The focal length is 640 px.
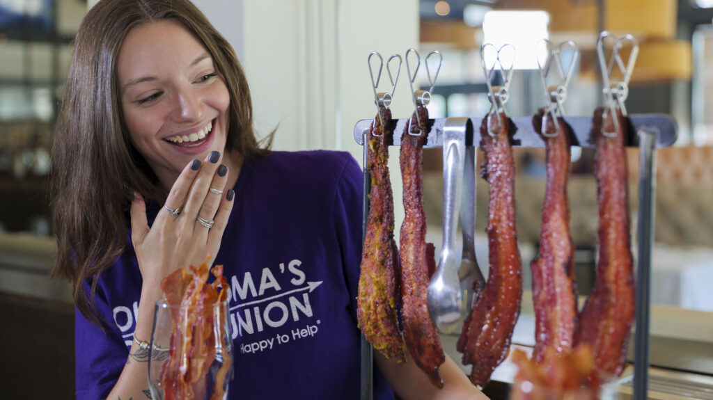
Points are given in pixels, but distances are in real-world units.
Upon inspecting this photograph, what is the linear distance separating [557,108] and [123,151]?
794mm

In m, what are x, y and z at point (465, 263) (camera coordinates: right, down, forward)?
(0.11, 0.06, 0.63)

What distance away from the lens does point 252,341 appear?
1099 mm

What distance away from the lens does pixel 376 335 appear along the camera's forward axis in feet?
2.43

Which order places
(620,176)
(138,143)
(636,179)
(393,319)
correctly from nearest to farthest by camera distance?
(620,176) < (393,319) < (138,143) < (636,179)

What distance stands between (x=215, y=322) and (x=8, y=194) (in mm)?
5616

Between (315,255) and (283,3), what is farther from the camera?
(283,3)

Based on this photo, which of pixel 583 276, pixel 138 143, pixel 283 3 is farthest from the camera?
pixel 583 276

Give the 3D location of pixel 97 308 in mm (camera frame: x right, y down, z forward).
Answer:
(-474, 199, 1167)

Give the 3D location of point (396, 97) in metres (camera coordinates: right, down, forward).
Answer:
(0.11, -0.29, 1.80)

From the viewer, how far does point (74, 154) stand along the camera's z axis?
1.17m

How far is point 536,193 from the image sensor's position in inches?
199

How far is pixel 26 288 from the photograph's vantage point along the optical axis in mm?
2322

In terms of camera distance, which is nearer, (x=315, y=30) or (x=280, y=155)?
(x=280, y=155)

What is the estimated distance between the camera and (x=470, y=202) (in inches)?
25.7

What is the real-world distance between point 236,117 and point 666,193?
4277 mm

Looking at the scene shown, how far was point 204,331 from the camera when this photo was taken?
0.67m

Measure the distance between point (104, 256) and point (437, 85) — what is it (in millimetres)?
7190

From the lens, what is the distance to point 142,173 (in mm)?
1183

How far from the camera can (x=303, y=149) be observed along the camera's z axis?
1.70 m

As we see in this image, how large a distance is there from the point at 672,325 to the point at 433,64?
595 centimetres

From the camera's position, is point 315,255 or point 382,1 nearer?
point 315,255

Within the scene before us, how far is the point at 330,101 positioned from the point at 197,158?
66 cm
